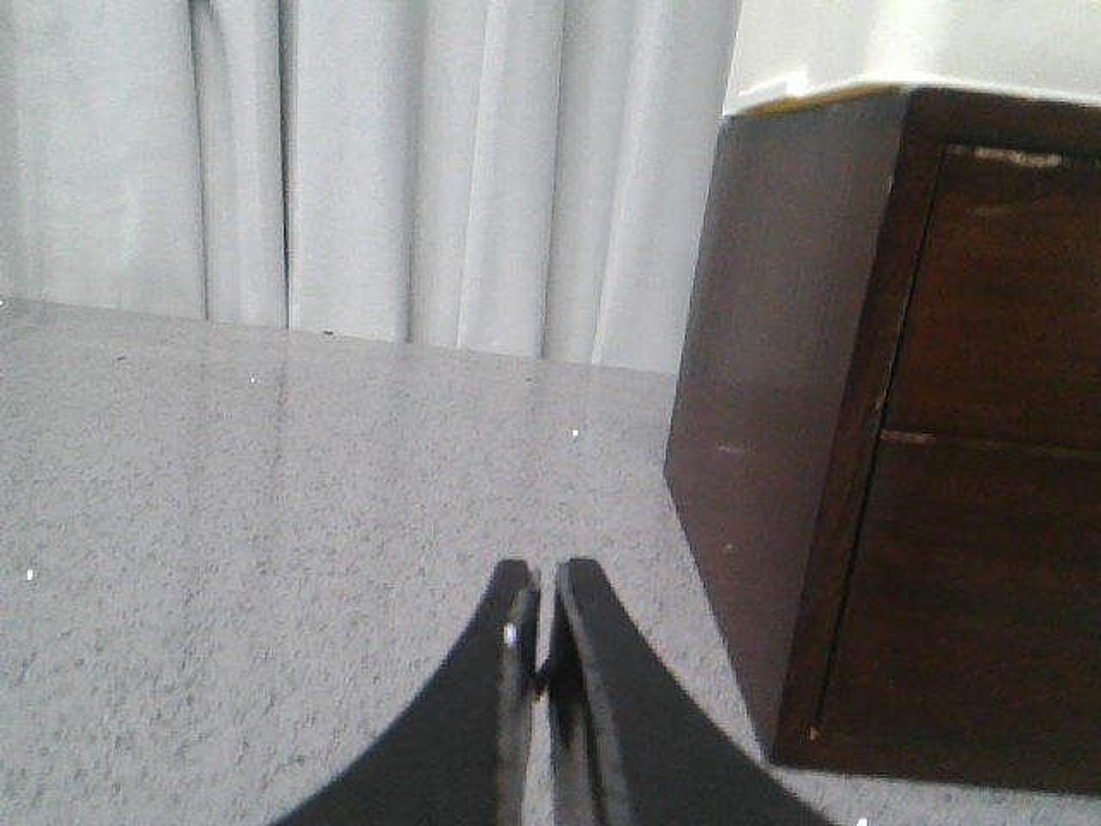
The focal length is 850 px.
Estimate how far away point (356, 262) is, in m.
0.73
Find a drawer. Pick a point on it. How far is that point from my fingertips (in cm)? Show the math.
Where the fingertips would meet: at (548, 619), depth ≈ 11.6 cm
Drawer: at (1000, 353), depth ≈ 24.1 cm
Ahead = object depth - fingertip depth = 24.1 - 11.6 = 12.5 cm
Right of the fingertips ≈ 12.7 cm
Down from the fingertips ≈ -4.0 cm
Total distance = √(ahead² + right² + down²) = √(12.5² + 12.7² + (-4.0)²) = 18.3 cm
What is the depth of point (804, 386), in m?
0.28
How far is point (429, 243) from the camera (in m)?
0.74
